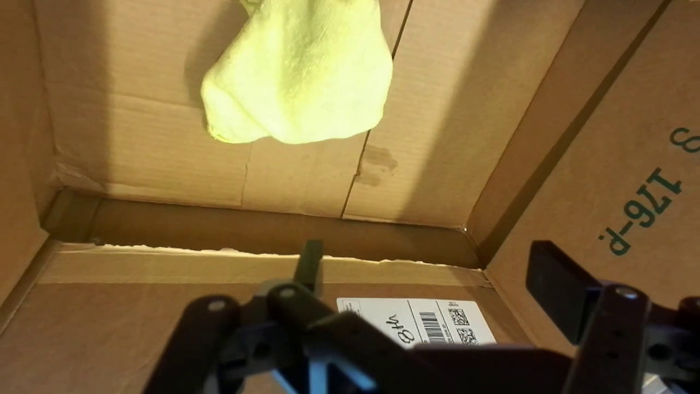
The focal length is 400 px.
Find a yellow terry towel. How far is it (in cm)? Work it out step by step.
Position in the image: (295, 85)
Opposite edges: (208, 71), (391, 71)
Apparent size = 391 − 208 = 183 px
True size ≈ 15.1 cm
Depth = focal length × true size ÷ apparent size = 400 × 15.1 ÷ 183 = 33.0 cm
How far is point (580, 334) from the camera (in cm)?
12.8
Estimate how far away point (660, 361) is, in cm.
11.3
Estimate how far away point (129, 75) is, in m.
0.346
